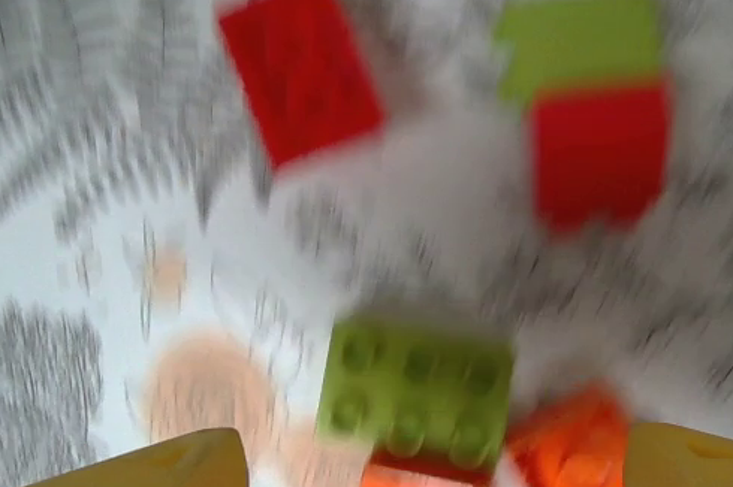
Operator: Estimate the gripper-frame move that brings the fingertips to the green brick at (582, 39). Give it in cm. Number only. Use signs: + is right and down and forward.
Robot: (+3.9, -5.3, +8.9)
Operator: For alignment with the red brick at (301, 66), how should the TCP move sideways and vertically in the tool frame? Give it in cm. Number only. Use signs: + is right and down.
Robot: (-3.3, -4.7)
